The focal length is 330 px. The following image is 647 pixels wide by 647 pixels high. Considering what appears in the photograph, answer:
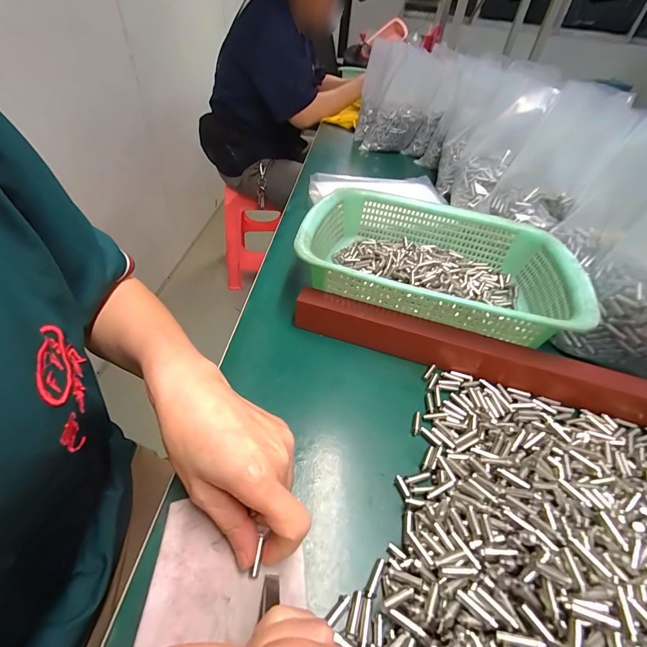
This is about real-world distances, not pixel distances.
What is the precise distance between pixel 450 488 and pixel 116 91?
5.520 feet

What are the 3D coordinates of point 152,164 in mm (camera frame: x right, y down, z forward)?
(-781, -726, 1490)

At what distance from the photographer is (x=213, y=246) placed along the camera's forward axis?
1872 mm

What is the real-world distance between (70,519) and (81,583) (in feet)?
0.31

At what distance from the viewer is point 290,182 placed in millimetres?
1225

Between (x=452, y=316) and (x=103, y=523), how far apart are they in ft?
1.24

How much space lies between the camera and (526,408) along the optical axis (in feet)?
0.97

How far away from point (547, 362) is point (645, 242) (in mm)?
186

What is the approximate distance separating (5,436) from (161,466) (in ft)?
1.12

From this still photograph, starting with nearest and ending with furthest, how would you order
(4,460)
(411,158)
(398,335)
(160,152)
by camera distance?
(4,460) < (398,335) < (411,158) < (160,152)

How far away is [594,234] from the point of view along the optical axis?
16.20 inches

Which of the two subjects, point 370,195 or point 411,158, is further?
point 411,158

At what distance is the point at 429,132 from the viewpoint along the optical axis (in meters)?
0.82

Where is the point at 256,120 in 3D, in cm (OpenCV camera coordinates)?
(-22.5, -68.5, 110.2)

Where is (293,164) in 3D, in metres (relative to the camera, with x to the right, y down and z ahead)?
(-0.111, -0.579, 1.188)

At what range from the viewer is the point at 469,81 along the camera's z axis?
2.273 feet

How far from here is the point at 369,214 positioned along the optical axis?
0.47 metres

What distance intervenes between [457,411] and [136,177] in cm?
175.4

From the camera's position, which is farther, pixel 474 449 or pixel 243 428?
pixel 474 449

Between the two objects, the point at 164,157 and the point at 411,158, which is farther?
the point at 164,157

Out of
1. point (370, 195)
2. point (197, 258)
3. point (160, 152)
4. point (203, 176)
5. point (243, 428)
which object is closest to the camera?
point (243, 428)

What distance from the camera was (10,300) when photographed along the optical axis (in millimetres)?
163

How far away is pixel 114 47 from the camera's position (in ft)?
3.63
